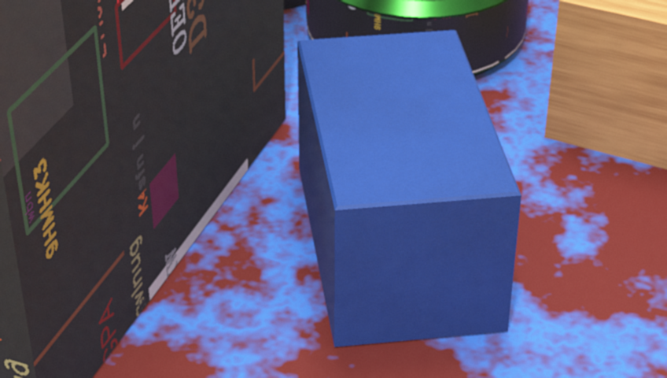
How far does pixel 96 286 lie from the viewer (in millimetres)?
399

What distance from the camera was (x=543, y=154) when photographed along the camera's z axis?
0.500 metres

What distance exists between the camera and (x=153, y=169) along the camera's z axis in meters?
0.418

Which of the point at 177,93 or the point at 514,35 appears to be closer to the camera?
the point at 177,93

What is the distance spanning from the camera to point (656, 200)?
0.479m

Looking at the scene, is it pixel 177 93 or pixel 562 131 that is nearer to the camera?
pixel 177 93

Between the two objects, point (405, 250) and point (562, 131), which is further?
point (562, 131)

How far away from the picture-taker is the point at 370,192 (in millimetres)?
396

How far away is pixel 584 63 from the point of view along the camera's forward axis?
0.484 m

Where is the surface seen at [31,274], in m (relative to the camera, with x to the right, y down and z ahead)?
(-0.075, 0.021, 0.363)

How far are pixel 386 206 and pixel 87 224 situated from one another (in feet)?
0.263

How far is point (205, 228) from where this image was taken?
466 mm

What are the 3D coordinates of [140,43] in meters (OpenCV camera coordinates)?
(-0.052, -0.039, 0.392)

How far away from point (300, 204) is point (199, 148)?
46 mm

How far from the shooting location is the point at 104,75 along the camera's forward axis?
37.6 cm

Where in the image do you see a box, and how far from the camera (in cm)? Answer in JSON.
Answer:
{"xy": [404, 189], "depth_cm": 39.7}

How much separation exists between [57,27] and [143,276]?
10.4 cm
